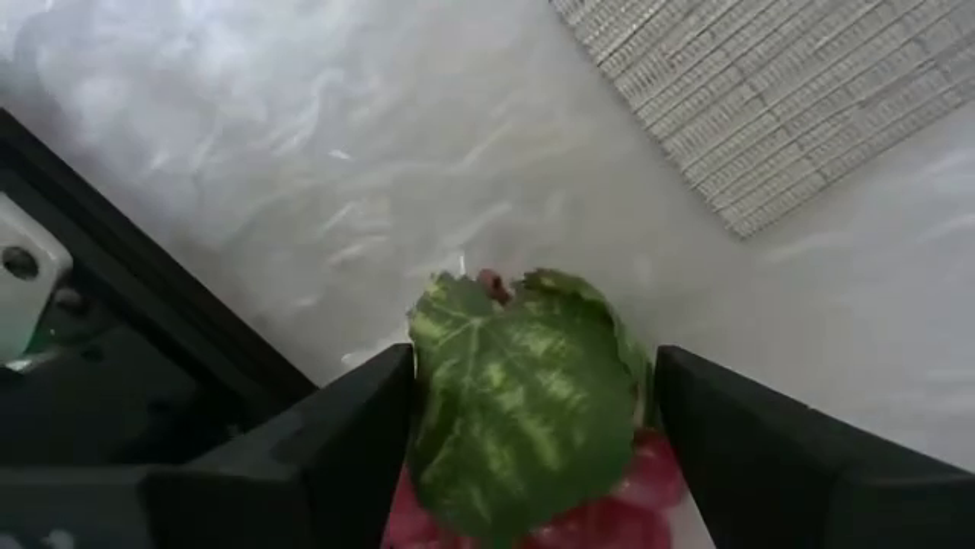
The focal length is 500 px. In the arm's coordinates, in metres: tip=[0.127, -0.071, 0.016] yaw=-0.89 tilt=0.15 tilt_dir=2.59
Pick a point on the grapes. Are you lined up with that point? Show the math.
Grapes: pixel (524, 404)
Going straight down, the gripper lands at: (537, 365)
Offset right in the image ≈ -0.001 m
Offset up in the image ≈ 0.000 m
Image right, in the arm's axes = (cos(yaw), sin(yaw)) = (cos(-0.89), sin(-0.89)) = (0.629, -0.777)
Image up, in the arm's axes = (-sin(yaw), cos(yaw)) = (0.777, 0.629)
Move = offset right × image right + offset up × image up = -0.001 × (0.629, -0.777) + 0.000 × (0.777, 0.629) = (-0.001, 0.001) m
Goal = tip + move = (0.127, -0.071) + (-0.001, 0.001) = (0.126, -0.070) m
Length of the move = √((-0.001)² + 0.001²) = 0.001 m
Lined up (within 0.02 m)? 0.001 < 0.02, so yes
